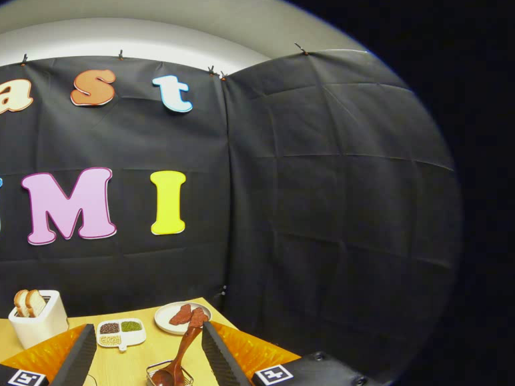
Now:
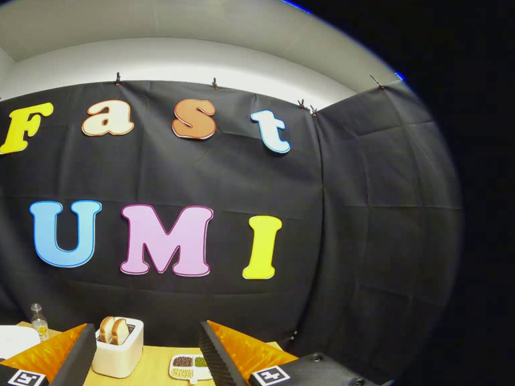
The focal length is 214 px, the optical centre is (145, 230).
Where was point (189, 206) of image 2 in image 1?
[87, 168]
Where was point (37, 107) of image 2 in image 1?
out of view
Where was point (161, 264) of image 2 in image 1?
[66, 230]
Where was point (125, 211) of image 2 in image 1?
[24, 182]
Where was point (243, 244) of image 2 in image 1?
[147, 200]
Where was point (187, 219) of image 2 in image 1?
[86, 181]
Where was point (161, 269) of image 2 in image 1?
[67, 234]
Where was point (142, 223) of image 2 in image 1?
[42, 191]
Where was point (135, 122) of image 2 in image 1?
[34, 97]
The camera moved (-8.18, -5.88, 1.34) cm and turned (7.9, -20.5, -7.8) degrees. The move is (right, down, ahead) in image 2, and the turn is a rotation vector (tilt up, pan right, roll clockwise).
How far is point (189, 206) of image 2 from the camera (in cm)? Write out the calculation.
In image 1: (87, 168)
Lens distortion: too large to triangulate
Depth: about 83.4 cm
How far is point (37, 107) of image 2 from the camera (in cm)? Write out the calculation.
In image 1: out of view, so can't triangulate
Depth: about 80.2 cm
